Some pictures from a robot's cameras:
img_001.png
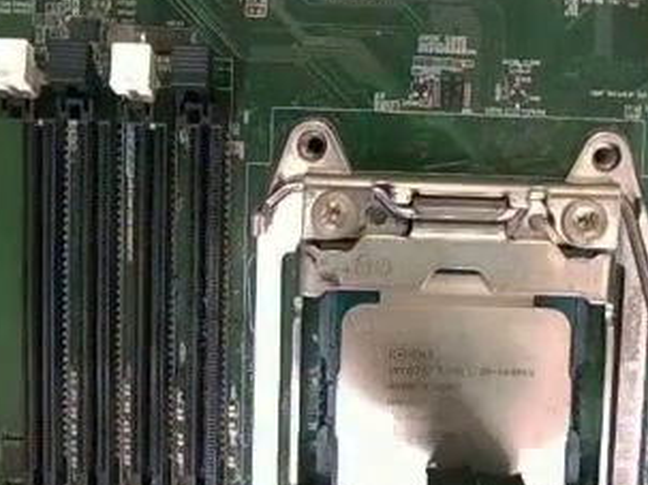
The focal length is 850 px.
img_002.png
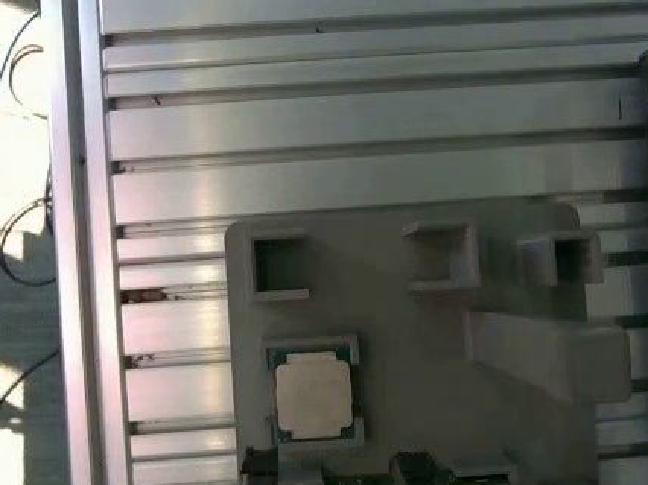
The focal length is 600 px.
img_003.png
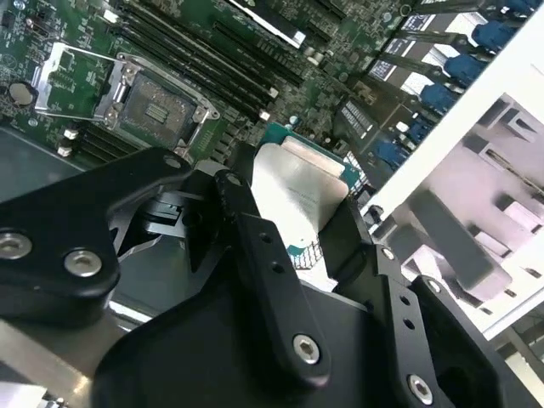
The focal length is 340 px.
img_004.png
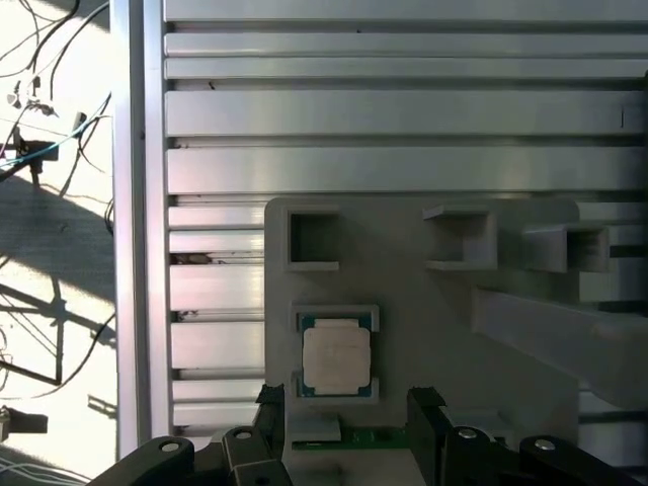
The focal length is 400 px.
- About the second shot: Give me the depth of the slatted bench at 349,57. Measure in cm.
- 37.7 cm
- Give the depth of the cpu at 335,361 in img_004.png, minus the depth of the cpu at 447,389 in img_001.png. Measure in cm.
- 9.5 cm
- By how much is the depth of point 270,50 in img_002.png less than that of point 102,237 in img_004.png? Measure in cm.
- 70.7 cm
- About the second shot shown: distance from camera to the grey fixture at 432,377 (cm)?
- 36.3 cm
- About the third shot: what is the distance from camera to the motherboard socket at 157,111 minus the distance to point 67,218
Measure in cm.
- 25.1 cm
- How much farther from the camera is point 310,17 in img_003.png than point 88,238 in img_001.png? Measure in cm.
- 11.7 cm
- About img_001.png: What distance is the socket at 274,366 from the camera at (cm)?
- 16.8 cm
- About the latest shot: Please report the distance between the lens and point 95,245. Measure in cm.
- 107.9 cm
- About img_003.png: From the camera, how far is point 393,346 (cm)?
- 7.3 cm
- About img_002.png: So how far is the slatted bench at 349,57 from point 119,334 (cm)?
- 22.2 cm
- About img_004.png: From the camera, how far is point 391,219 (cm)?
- 27.0 cm
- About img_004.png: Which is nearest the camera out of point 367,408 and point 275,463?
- point 275,463
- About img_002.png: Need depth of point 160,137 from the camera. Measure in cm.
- 36.5 cm
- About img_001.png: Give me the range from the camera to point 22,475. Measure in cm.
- 17.6 cm
